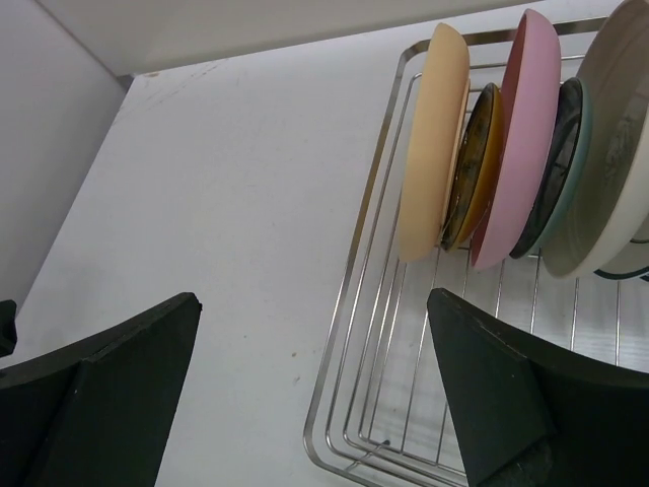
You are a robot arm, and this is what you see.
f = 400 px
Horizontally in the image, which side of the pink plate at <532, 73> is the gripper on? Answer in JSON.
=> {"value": "left"}
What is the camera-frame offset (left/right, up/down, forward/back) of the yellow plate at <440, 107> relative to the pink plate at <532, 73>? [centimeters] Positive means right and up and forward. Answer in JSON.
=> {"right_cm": -4.9, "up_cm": -1.3, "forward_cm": 2.3}
